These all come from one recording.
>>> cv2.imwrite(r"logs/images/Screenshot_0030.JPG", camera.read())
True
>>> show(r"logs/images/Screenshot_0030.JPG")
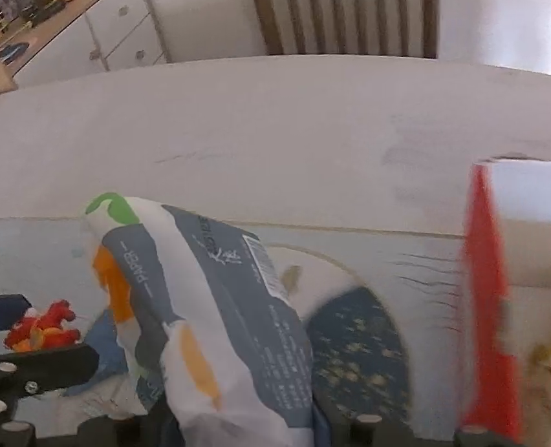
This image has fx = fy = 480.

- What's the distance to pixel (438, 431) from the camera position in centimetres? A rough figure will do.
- About 25 cm.
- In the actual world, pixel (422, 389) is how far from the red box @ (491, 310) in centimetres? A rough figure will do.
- About 8 cm.
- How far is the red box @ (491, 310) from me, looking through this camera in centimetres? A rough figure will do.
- About 22 cm.
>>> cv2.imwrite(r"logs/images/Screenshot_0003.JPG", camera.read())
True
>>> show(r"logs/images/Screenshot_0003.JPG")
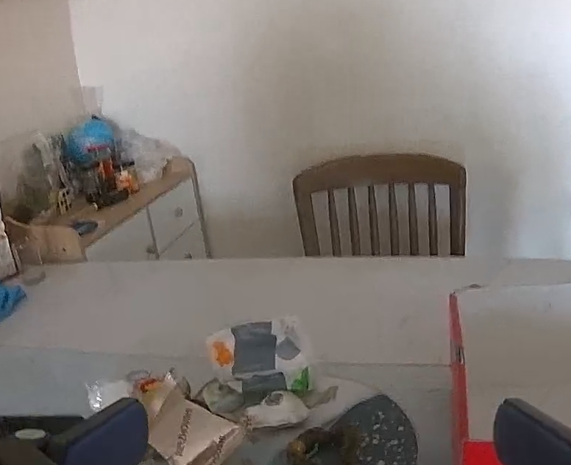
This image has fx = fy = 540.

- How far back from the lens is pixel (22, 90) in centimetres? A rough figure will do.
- About 136 cm.
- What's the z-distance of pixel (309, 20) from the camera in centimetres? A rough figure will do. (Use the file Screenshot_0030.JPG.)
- About 115 cm.
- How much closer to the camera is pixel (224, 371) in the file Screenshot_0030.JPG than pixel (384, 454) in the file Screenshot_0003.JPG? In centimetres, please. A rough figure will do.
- 34 cm.
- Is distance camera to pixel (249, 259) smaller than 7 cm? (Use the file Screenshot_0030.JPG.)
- No.
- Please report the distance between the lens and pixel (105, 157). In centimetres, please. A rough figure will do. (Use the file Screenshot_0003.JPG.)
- About 149 cm.
